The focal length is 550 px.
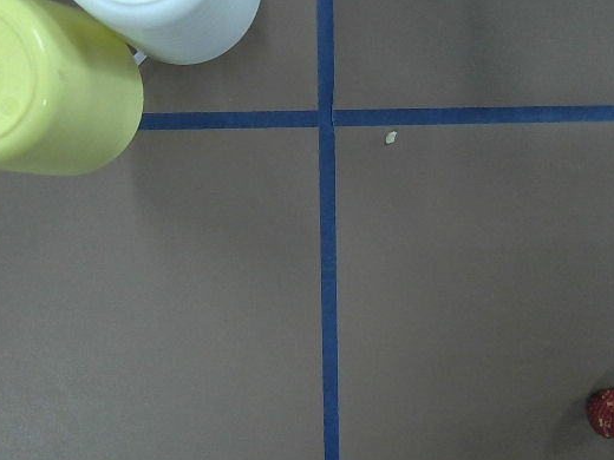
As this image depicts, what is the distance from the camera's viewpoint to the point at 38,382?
1.128ft

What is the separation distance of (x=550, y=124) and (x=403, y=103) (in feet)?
0.303

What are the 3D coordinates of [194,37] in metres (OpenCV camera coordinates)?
(-0.042, -0.072, 0.204)

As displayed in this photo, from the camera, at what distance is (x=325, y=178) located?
1.098 ft

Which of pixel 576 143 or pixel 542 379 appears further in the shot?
pixel 542 379

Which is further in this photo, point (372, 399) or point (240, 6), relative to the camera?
point (372, 399)

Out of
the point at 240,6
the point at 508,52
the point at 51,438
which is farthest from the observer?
the point at 51,438

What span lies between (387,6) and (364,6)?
0.046 feet

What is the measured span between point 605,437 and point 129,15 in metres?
0.357

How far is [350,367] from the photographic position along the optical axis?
0.353 meters

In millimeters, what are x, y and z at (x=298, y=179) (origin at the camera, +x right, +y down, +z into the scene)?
(-5, -31, 334)

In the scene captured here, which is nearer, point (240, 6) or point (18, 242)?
point (240, 6)

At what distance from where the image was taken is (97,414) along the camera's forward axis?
349mm

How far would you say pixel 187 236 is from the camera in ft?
1.100

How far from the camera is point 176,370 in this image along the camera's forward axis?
0.348 meters

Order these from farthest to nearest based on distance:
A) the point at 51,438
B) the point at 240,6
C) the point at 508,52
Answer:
the point at 51,438 > the point at 508,52 > the point at 240,6

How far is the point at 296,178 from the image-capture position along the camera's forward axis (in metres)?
0.334

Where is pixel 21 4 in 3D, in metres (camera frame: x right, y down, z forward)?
(-0.087, -0.069, 0.168)

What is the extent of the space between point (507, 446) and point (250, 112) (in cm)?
27.5

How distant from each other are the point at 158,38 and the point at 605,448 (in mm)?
378

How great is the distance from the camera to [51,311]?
0.338 meters

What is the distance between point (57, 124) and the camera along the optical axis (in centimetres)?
17.9

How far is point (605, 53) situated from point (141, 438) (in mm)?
376
